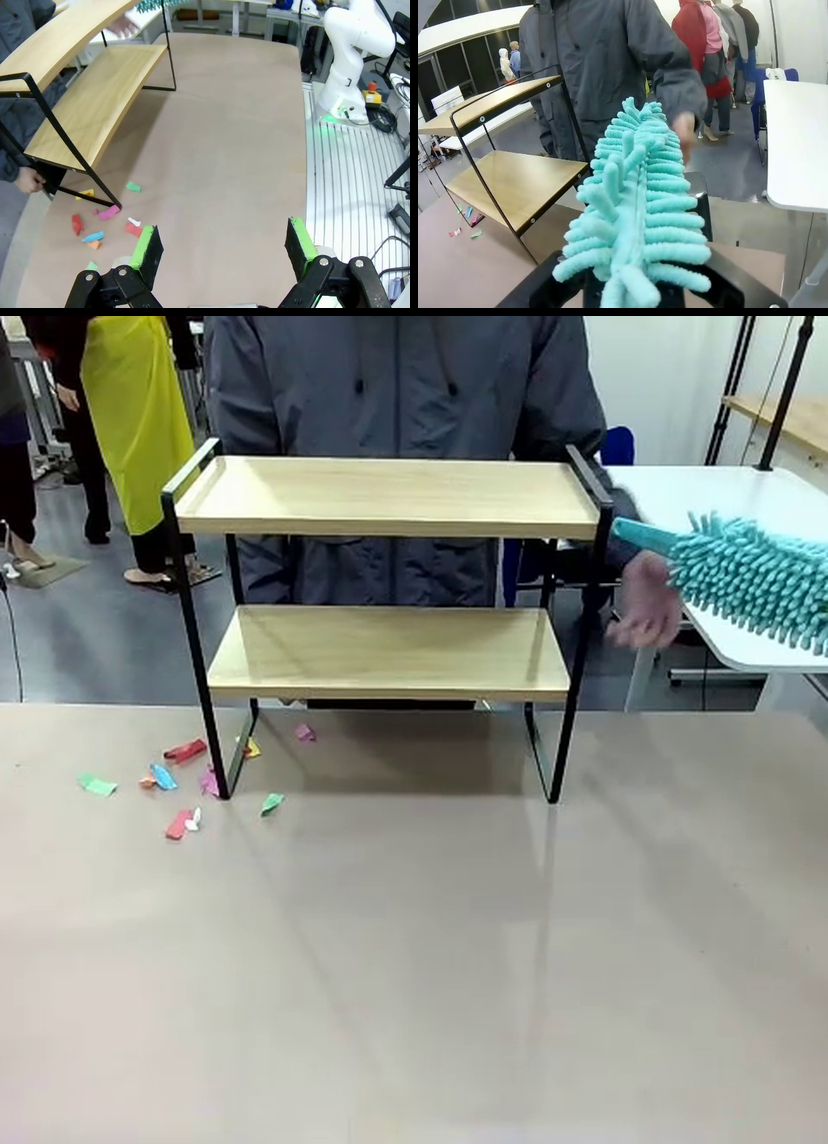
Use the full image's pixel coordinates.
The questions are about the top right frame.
Operator: How far does the shelf near <511, 164> lie from the point of view of this shot? A rough figure will do.
Robot: 55 cm
Operator: From the shelf near <511, 164>, how far is the surface at <473, 299>? A rough figure will do.
Robot: 34 cm
Operator: Distance, the surface at <472, 45> to the surface at <808, 240>? A rough figure will do.
Robot: 780 cm
Operator: What is the depth separation between the surface at <554, 109> and the surface at <754, 244>, the farther of the two? A rough figure will do.
Robot: 57 cm
